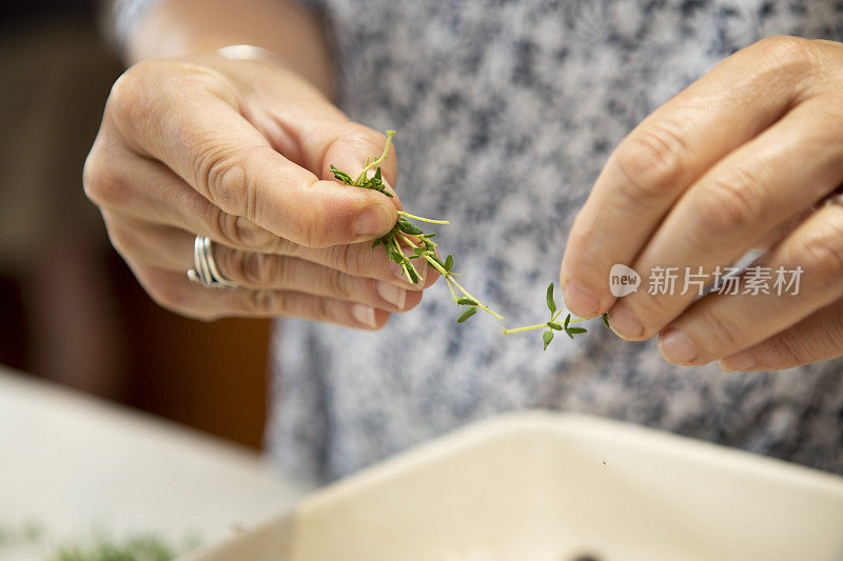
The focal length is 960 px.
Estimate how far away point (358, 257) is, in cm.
29.3
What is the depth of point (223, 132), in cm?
28.7
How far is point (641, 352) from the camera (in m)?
0.420
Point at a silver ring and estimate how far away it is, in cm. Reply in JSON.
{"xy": [207, 266], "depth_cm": 34.0}
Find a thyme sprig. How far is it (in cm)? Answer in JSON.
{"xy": [446, 267], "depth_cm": 29.8}
